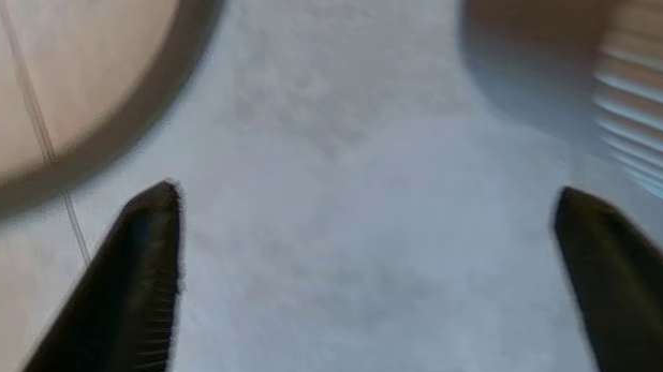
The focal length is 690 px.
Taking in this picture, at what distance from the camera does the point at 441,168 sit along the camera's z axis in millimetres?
406

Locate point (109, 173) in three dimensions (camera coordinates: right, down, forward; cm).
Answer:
(-9.9, -0.6, 30.6)

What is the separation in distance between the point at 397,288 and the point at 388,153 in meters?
0.093

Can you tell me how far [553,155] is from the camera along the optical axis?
451mm

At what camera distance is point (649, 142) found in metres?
0.276

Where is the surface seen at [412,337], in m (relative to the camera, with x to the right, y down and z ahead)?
(0.053, 0.100, 0.450)

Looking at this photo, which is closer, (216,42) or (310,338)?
(216,42)

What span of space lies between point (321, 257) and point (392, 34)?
0.127 meters

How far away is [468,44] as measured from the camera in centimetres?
36.6

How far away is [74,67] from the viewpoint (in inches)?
11.19

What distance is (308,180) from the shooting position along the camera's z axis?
1.190ft

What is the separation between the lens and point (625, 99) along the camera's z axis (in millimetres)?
277

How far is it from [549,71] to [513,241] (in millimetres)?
174

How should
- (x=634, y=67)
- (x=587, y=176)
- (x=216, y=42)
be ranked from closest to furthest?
(x=634, y=67) → (x=216, y=42) → (x=587, y=176)

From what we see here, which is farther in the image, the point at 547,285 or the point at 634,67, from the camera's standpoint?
the point at 547,285

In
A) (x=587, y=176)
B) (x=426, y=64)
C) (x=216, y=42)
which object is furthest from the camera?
(x=587, y=176)

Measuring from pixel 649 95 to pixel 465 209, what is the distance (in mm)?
177

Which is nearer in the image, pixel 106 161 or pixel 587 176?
pixel 106 161

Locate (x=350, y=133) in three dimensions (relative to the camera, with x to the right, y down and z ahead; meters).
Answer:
(0.009, -0.027, 0.364)

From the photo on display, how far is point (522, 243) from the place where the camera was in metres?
0.467

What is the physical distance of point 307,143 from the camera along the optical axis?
0.353m

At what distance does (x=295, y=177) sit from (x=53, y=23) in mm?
138

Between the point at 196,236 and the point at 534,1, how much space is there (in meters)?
0.192
